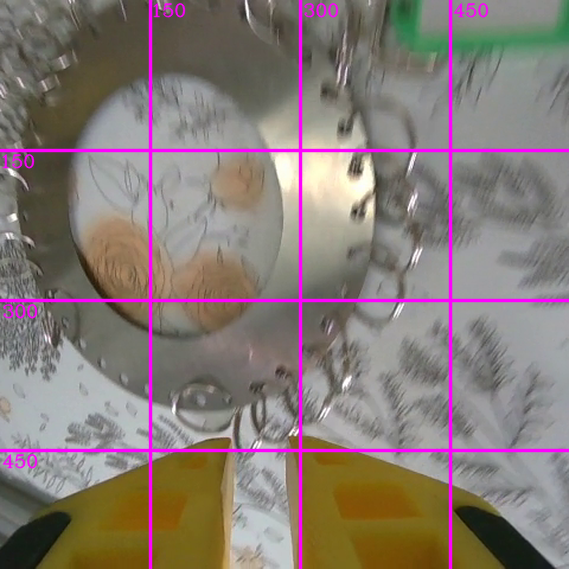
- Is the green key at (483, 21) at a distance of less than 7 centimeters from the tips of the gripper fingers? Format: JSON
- {"result": false}
